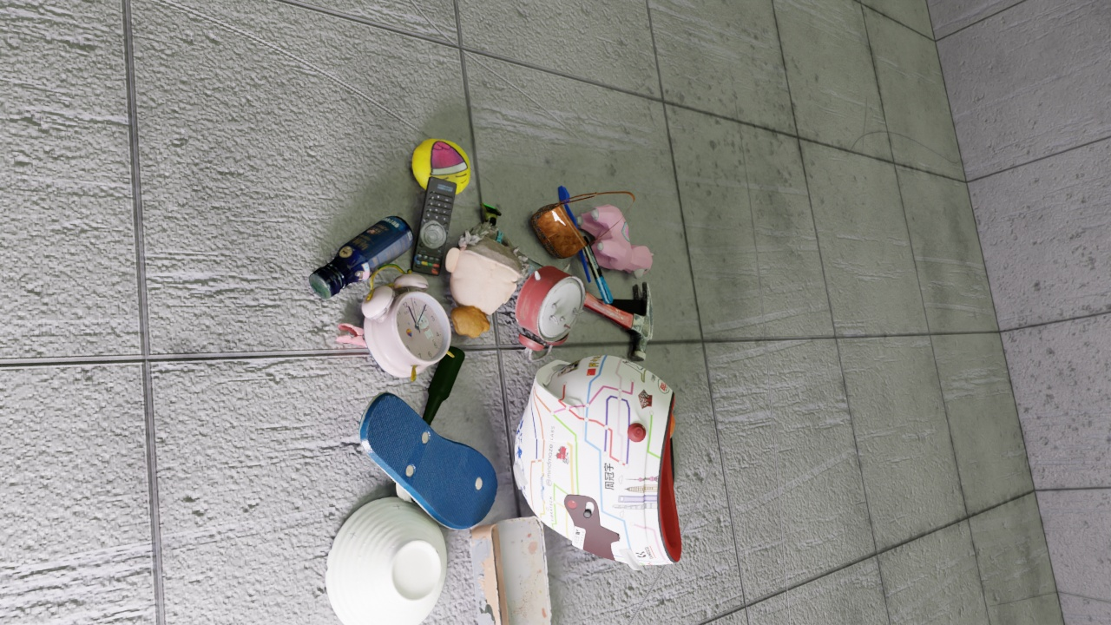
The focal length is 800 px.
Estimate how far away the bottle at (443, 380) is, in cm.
112.8
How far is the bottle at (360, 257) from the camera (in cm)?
107.7
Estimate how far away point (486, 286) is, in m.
1.15
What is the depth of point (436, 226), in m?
1.16
